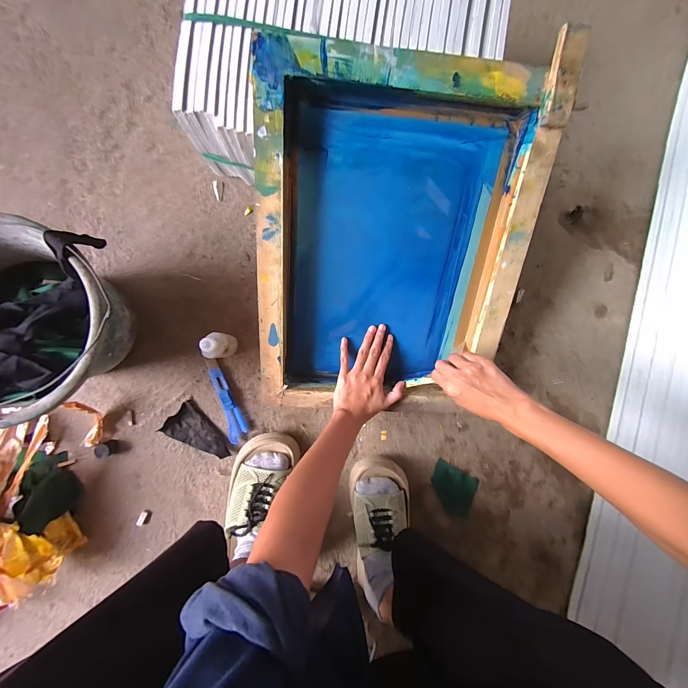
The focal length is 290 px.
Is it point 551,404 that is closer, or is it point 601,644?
point 601,644

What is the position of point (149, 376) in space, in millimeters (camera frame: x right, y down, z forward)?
(-331, 56, 493)

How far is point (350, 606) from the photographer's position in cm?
38.7

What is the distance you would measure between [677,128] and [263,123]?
30.81 inches

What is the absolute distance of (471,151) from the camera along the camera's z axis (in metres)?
0.389

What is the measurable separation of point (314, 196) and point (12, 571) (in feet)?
2.285

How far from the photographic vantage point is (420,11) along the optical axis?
39.4cm

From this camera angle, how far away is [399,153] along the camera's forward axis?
14.95 inches

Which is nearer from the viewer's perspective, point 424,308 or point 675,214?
point 424,308

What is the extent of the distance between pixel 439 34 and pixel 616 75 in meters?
0.408

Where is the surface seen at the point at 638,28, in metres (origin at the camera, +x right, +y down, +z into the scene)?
(0.549, -0.589, 0.540)

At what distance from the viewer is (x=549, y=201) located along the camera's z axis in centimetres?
53.7

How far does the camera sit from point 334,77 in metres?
0.326

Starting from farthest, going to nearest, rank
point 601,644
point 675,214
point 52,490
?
1. point 675,214
2. point 52,490
3. point 601,644

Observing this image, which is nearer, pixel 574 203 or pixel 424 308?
pixel 424 308

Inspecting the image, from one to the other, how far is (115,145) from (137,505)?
0.611 meters

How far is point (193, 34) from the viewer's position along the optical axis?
36.5 cm

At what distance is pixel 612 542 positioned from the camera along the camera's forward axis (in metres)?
0.503

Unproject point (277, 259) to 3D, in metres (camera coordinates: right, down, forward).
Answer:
(-0.090, -0.114, 0.393)

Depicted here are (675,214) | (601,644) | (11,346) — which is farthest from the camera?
(675,214)

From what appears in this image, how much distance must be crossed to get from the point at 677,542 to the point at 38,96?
987 millimetres

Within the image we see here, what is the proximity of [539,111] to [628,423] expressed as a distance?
21.40 inches

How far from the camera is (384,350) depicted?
48.1 centimetres
